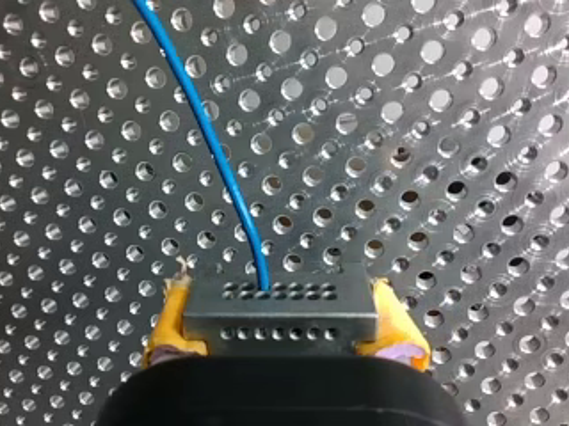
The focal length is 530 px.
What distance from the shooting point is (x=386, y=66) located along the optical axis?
0.750 ft

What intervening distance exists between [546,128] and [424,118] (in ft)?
0.162

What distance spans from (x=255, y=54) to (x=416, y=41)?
6.8cm

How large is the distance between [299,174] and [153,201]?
0.244ft

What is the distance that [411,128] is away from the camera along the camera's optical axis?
9.23 inches

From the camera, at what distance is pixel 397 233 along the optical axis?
0.249m

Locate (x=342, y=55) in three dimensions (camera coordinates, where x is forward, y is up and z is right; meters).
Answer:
(0.231, 0.067, 0.024)

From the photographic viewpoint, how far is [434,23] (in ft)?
0.727

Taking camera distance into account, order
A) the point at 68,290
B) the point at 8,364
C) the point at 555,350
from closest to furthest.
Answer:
the point at 555,350, the point at 68,290, the point at 8,364

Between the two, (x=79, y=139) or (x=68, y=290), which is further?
(x=68, y=290)

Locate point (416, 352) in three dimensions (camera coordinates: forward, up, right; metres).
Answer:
(0.115, -0.030, 0.028)

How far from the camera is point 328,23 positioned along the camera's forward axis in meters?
0.228

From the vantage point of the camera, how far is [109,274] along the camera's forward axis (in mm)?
280

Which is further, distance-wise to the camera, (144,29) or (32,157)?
(32,157)

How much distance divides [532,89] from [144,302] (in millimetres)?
209

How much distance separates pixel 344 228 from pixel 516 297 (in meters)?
0.085

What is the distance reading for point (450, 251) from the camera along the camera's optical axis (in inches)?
9.74

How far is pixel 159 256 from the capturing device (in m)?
0.272

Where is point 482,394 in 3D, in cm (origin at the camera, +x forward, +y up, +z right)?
(26.6, -9.0, 9.8)

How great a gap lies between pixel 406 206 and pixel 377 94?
5.2cm

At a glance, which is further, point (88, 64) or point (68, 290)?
point (68, 290)

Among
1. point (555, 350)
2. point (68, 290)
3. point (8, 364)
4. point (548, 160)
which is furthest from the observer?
point (8, 364)

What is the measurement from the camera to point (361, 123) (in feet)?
0.778
